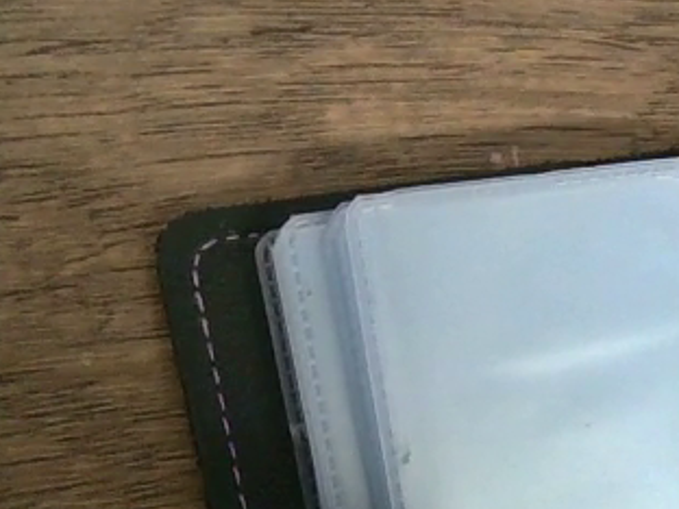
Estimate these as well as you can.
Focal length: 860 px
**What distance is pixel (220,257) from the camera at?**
I'd say 4.0 inches.

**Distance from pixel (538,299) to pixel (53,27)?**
2.6 inches

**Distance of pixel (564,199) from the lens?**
Depth: 4.2 inches.

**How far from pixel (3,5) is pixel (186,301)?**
Best guess: 1.6 inches.

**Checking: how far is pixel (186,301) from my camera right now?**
Around 3.9 inches.

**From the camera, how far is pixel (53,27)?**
Its depth is about 4.1 inches.

